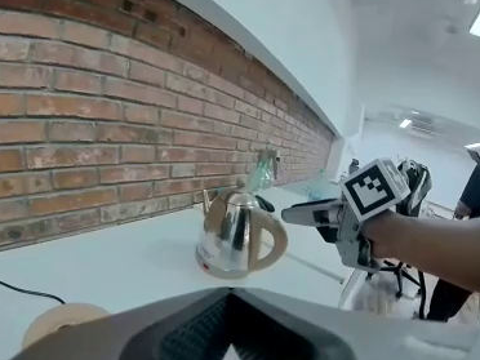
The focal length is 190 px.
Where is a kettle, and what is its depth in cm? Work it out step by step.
Pixel: (229, 248)
Opposite edges: (241, 187), (241, 276)
Size in pixels = 276 − 187 = 89 px
Physical size ≈ 21.1 cm
Distance from the camera = focal length × physical size / size in pixels = 190 × 21.1 / 89 = 45.0 cm
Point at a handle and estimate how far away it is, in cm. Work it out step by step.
Pixel: (260, 221)
Opposite edges: (250, 239), (287, 241)
Size in pixels = √((287 − 250)² + (241 − 239)²) = 37 px
Physical size ≈ 8.2 cm
Distance from the camera = focal length × physical size / size in pixels = 190 × 8.2 / 37 = 42.1 cm
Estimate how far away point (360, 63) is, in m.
2.67
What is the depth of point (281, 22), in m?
0.70
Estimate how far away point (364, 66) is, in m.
2.65
